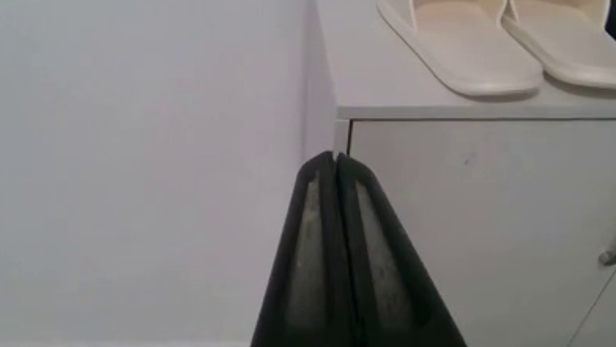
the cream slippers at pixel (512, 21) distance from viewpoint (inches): 13.3
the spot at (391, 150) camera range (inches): 11.5
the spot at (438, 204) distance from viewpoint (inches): 12.6
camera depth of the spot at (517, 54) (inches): 12.0
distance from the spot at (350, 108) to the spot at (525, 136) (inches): 4.1
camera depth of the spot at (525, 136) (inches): 11.7
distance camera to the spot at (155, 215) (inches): 24.3
